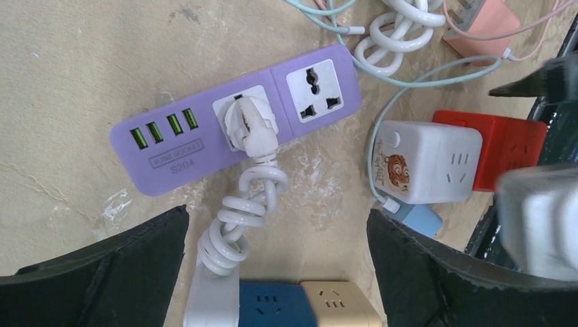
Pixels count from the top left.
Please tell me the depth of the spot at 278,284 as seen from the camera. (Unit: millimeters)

Approx. 248 millimeters.

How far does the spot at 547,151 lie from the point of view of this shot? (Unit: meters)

Approx. 0.327 meters.

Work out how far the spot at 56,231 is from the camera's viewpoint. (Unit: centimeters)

Approx. 19.7 centimeters.

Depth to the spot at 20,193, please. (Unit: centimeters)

Approx. 18.5 centimeters.

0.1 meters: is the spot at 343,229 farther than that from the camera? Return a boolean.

True

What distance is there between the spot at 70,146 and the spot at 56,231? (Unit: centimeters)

Approx. 6.1 centimeters.

